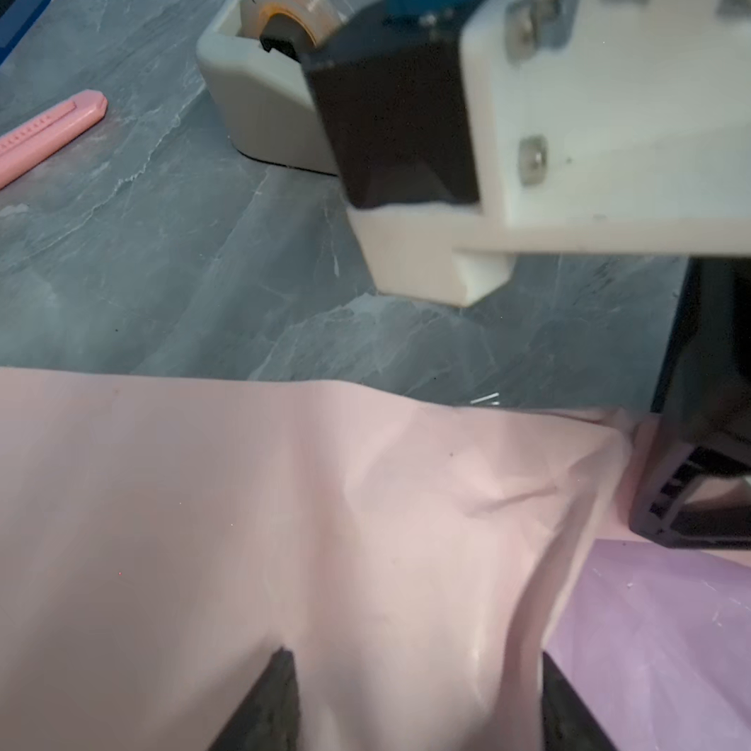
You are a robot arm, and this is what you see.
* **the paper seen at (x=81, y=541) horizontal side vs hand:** left
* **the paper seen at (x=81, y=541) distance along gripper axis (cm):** 2.7
